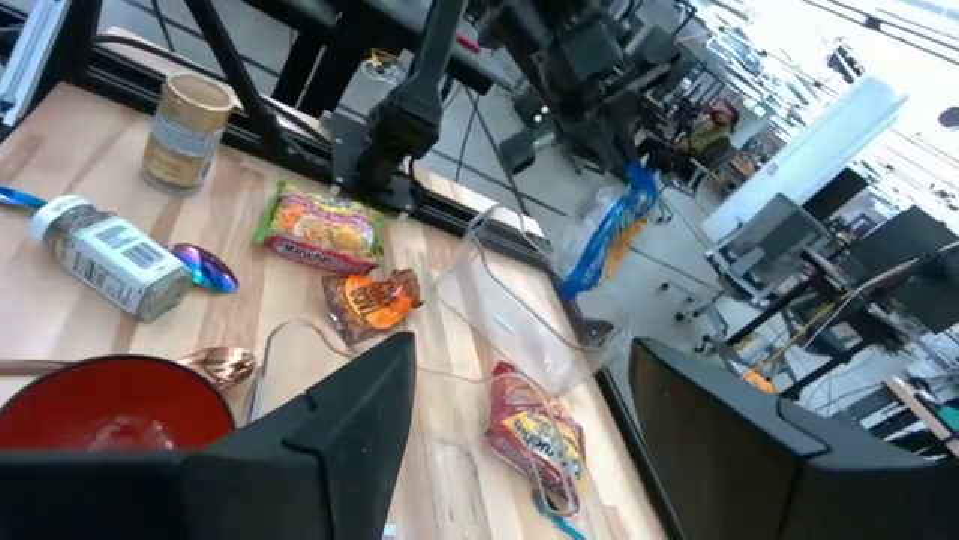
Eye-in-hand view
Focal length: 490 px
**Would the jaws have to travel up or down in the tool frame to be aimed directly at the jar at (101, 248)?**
Down.

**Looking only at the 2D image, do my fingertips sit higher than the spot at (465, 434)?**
Yes.

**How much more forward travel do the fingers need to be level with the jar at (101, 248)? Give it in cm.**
25.2 cm.

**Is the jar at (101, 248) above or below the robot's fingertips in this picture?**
Above.

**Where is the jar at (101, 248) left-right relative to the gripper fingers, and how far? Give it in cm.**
Left: 29.8 cm.

